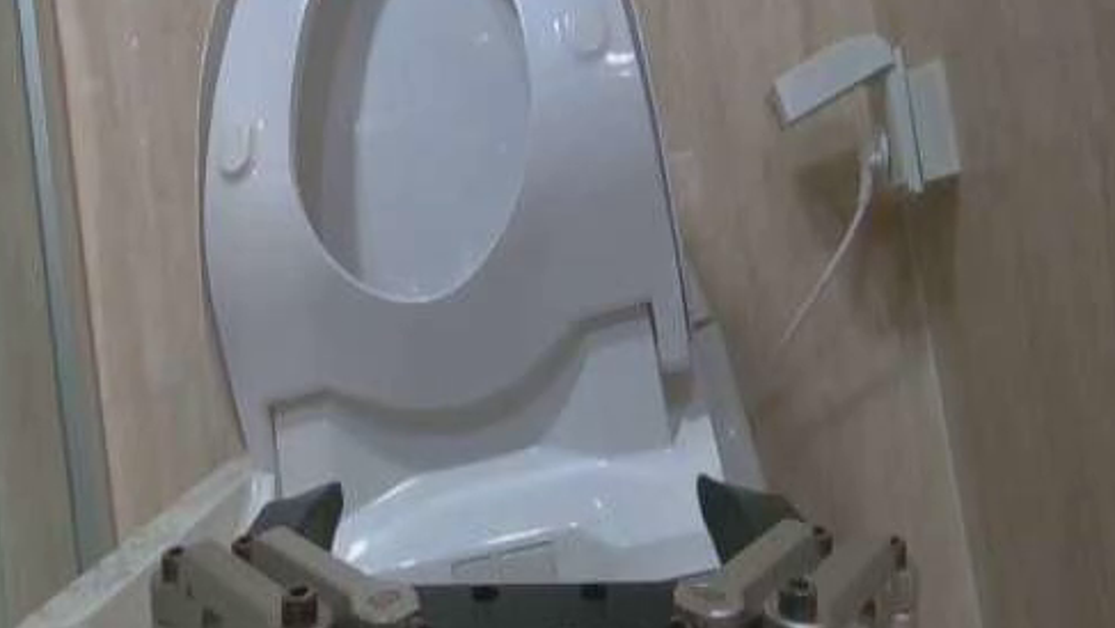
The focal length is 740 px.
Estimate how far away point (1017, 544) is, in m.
0.691
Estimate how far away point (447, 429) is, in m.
0.574
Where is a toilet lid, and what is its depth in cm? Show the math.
Location: (367, 301)
Endpoints: (199, 152), (643, 50)
Apparent size = √((643 − 199)² + (152 − 50)²) = 456 px
Physical size ≈ 36.7 cm
Depth = focal length × physical size ÷ apparent size = 740 × 36.7 ÷ 456 = 59.6 cm
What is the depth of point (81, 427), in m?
0.976
